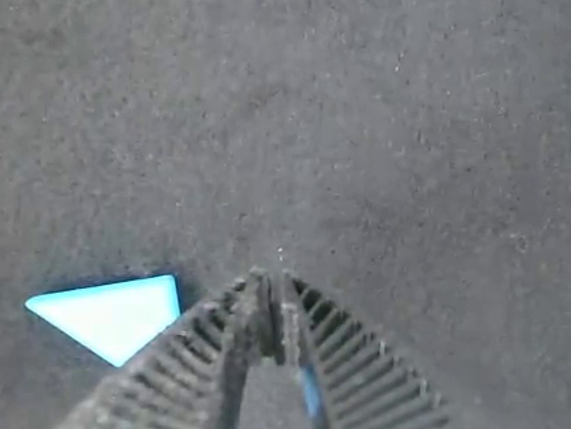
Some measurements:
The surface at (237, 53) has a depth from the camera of 16.0 cm.
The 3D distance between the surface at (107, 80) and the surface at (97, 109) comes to 0.8 cm.
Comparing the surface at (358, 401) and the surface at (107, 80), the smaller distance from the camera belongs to the surface at (358, 401).
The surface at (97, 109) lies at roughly 15.9 cm from the camera.
